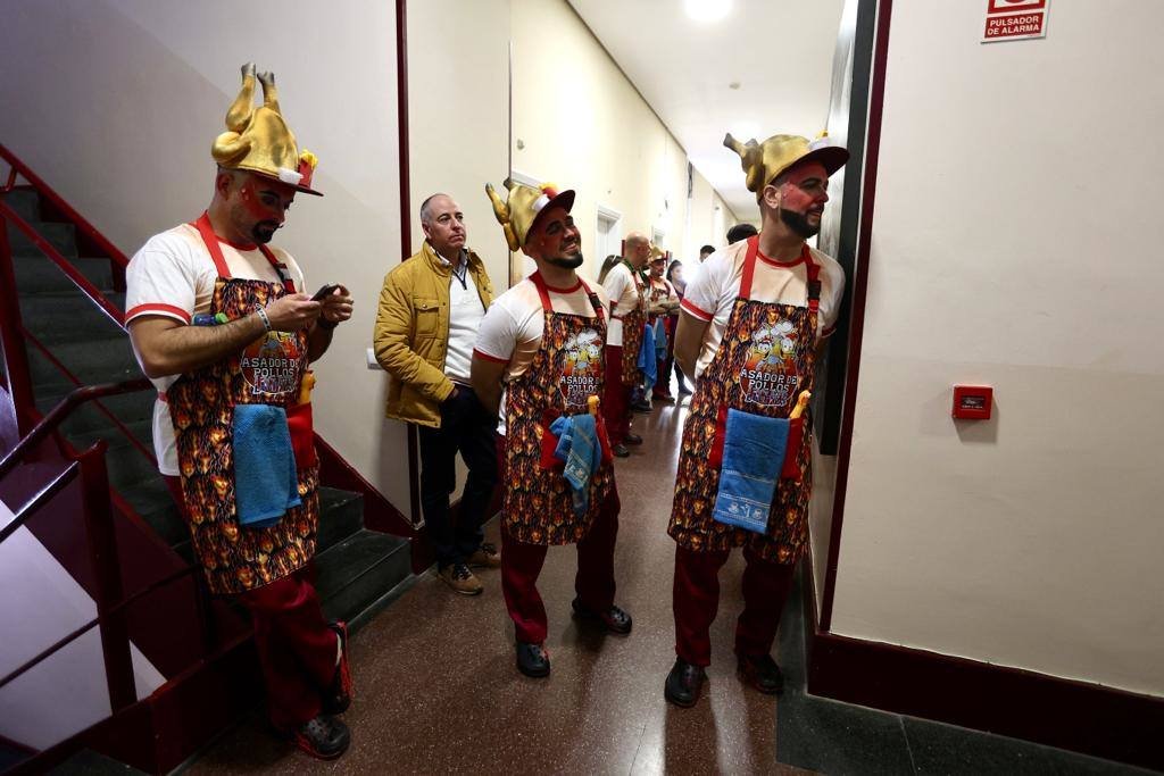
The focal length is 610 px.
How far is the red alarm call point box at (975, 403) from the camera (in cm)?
168.0
